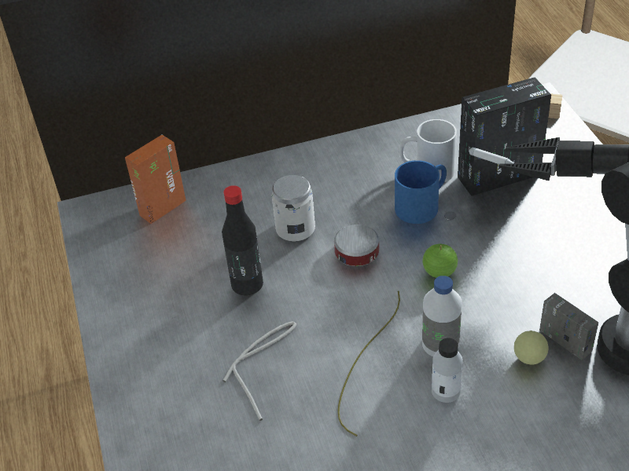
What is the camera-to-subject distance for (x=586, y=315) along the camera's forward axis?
1608mm

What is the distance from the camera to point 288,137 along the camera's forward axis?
236.1cm

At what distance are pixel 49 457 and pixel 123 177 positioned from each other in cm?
80.6

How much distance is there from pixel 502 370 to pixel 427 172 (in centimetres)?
45.4

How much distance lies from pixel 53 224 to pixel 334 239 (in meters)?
1.636

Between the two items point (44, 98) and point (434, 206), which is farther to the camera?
point (44, 98)

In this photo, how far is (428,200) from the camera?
1.863 metres

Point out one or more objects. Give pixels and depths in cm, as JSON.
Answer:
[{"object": "jar", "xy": [293, 208], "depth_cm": 181.7}]

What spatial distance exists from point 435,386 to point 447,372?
5.4 centimetres

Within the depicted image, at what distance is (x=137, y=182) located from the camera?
6.159 feet

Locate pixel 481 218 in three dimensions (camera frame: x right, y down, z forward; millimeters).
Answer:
(326, -33, 1899)

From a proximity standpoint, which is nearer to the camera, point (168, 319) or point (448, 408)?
point (448, 408)

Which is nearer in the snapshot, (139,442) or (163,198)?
(139,442)

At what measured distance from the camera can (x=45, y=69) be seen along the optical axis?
2.042 m

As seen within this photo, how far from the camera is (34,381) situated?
107.82 inches

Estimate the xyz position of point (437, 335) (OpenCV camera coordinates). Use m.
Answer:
(0.205, 0.167, 1.621)

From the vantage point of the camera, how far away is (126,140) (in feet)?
7.301

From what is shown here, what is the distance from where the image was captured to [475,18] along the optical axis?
229.1 cm
